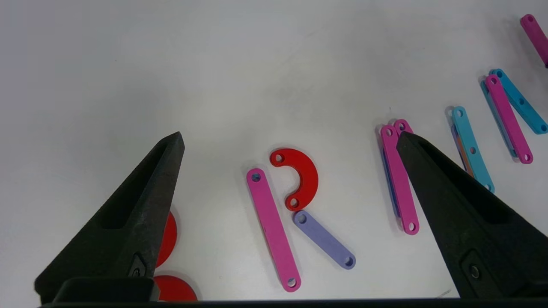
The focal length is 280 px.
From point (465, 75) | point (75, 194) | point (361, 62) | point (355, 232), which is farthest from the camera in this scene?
point (465, 75)

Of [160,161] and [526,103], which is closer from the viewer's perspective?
[160,161]

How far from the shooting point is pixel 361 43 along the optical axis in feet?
1.15

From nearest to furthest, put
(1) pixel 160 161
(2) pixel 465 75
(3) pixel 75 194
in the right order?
1. (1) pixel 160 161
2. (3) pixel 75 194
3. (2) pixel 465 75

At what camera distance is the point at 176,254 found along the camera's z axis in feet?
0.88

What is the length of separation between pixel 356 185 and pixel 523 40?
0.36 m

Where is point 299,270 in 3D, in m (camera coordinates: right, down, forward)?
(0.030, 0.126, 0.292)

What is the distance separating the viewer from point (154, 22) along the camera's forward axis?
0.974 feet

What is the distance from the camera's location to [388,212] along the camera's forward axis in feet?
1.06

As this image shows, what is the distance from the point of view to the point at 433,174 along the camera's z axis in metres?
0.10

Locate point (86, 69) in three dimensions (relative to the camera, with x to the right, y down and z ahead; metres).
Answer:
(-0.185, -0.083, 0.275)

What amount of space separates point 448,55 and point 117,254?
0.45 meters

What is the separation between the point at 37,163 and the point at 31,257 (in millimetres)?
84

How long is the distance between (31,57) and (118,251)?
30.1cm

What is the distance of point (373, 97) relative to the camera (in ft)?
1.12

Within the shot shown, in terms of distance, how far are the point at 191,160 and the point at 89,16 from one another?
18.4 centimetres

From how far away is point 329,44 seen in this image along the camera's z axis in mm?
339

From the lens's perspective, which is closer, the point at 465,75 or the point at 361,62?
the point at 361,62

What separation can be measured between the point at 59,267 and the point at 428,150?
123mm

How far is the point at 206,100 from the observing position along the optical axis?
0.30 m

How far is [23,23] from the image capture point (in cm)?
26.9

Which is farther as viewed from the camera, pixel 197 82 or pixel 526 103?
pixel 526 103

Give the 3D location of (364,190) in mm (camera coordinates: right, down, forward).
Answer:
(109, 45, 321)
